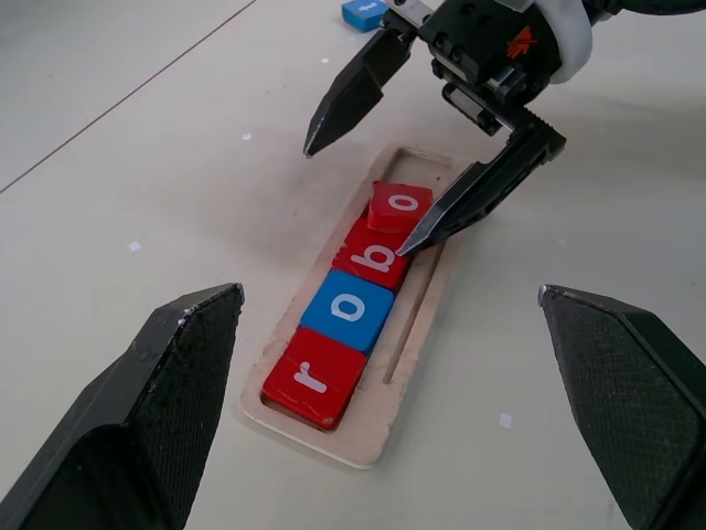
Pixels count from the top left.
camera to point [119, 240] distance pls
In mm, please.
219
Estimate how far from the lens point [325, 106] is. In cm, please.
22.2
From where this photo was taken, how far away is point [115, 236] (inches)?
8.6
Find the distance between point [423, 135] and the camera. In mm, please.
256
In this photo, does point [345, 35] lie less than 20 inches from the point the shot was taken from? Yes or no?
yes
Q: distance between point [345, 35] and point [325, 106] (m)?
0.135
